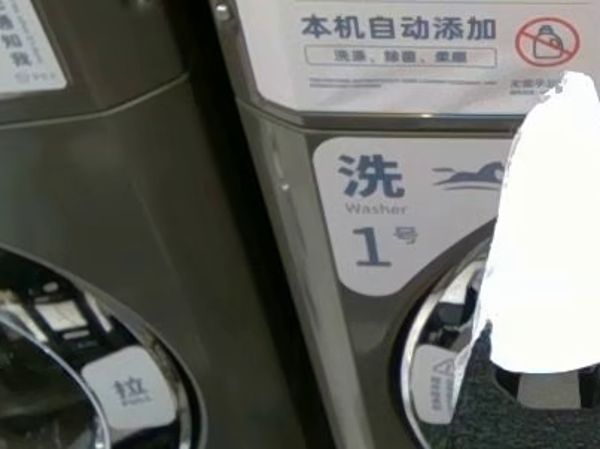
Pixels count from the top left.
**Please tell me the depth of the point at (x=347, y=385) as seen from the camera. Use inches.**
The point at (x=347, y=385) sits about 30.6 in away.

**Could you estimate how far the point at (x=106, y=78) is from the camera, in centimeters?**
57.5 cm from the camera.

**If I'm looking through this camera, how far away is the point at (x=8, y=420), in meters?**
Roughly 0.850 m.

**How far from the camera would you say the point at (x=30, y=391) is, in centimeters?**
Estimated at 81.5 cm.

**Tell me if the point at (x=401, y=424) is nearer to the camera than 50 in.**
Yes

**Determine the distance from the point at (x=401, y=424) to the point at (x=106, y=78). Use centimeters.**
It's about 37.9 cm.

